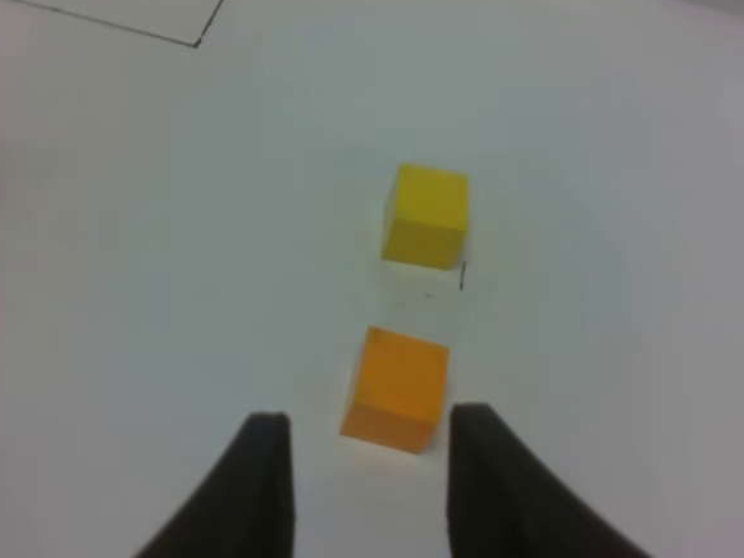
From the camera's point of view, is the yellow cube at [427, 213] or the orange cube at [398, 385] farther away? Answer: the yellow cube
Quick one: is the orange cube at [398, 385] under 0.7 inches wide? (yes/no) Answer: no
